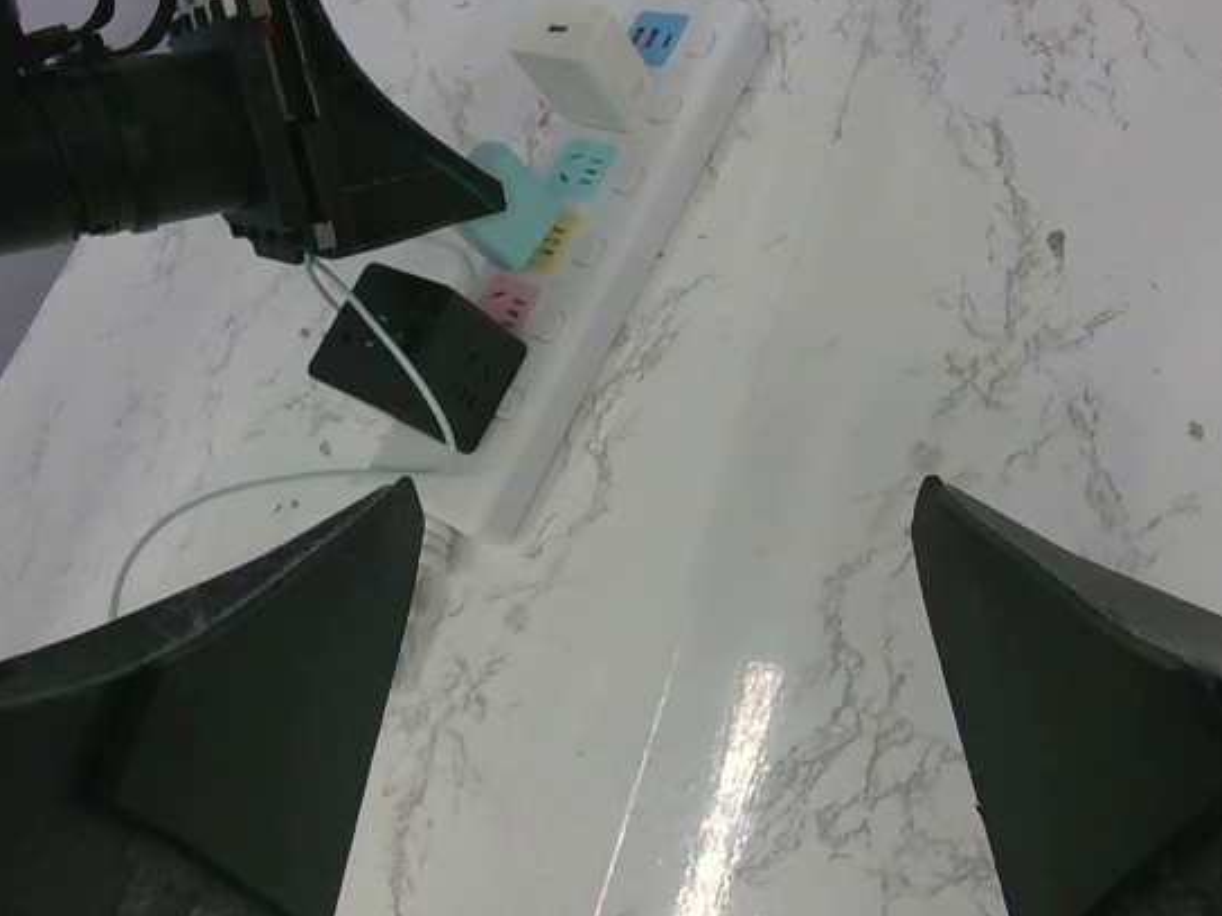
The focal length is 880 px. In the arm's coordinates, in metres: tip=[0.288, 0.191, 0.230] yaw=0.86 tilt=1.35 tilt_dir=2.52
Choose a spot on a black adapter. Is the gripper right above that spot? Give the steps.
Black adapter: pixel (417, 354)
Where the gripper would land: (898, 681)
Gap right in the image ≈ -0.165 m
Gap up in the image ≈ 0.129 m
Image right, in the arm's axes = (cos(yaw), sin(yaw)) = (cos(0.86), sin(0.86)) = (0.652, 0.758)
Image up, in the arm's axes = (-sin(yaw), cos(yaw)) = (-0.758, 0.652)
Move = gap right × image right + gap up × image up = -0.165 × (0.652, 0.758) + 0.129 × (-0.758, 0.652) = (-0.205, -0.041) m
New position = tip + move = (0.288, 0.191) + (-0.205, -0.041) = (0.083, 0.150) m
Length of the move = √((-0.205)² + (-0.041)²) = 0.209 m
Lined up (within 0.02 m)? 0.209 ≥ 0.02, so no
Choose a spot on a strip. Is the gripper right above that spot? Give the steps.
Strip: pixel (635, 181)
Where the gripper would land: (898, 681)
Gap right in the image ≈ -0.092 m
Gap up in the image ≈ 0.236 m
Image right, in the arm's axes = (cos(yaw), sin(yaw)) = (cos(0.86), sin(0.86)) = (0.652, 0.758)
Image up, in the arm's axes = (-sin(yaw), cos(yaw)) = (-0.758, 0.652)
Move = gap right × image right + gap up × image up = -0.092 × (0.652, 0.758) + 0.236 × (-0.758, 0.652) = (-0.239, 0.084) m
New position = tip + move = (0.288, 0.191) + (-0.239, 0.084) = (0.049, 0.275) m
Length of the move = √((-0.239)² + 0.084²) = 0.253 m
Lined up (within 0.02 m)? 0.253 ≥ 0.02, so no
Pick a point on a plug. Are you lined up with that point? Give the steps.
Plug: pixel (516, 235)
Where the gripper would land: (898, 681)
Gap right in the image ≈ -0.138 m
Gap up in the image ≈ 0.198 m
Image right, in the arm's axes = (cos(yaw), sin(yaw)) = (cos(0.86), sin(0.86)) = (0.652, 0.758)
Image up, in the arm's axes = (-sin(yaw), cos(yaw)) = (-0.758, 0.652)
Move = gap right × image right + gap up × image up = -0.138 × (0.652, 0.758) + 0.198 × (-0.758, 0.652) = (-0.240, 0.024) m
New position = tip + move = (0.288, 0.191) + (-0.240, 0.024) = (0.048, 0.215) m
Length of the move = √((-0.240)² + 0.024²) = 0.241 m
Lined up (within 0.02 m)? 0.241 ≥ 0.02, so no
